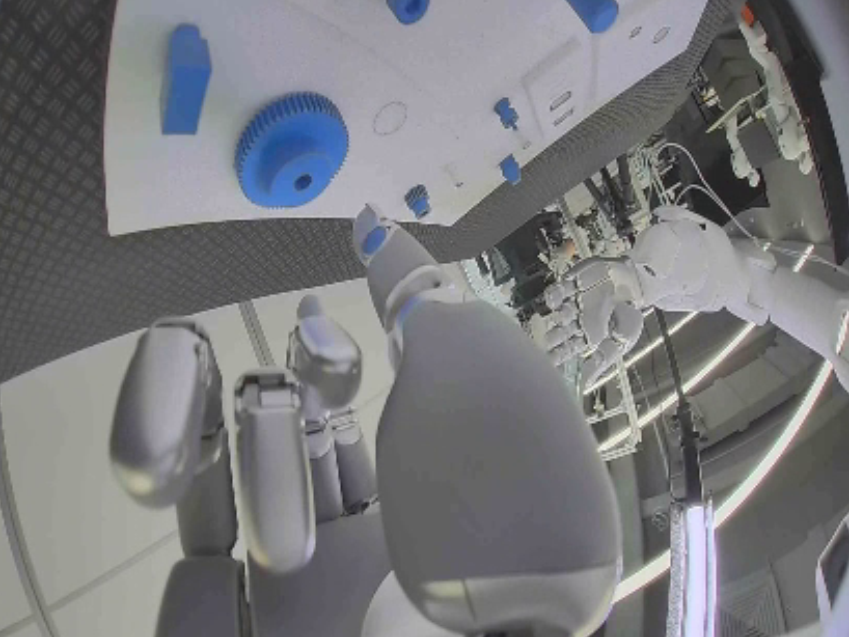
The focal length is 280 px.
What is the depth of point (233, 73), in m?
0.08
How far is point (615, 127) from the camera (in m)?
0.31
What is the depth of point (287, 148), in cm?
11.2
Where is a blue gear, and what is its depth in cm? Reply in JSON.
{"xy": [293, 150], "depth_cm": 11.3}
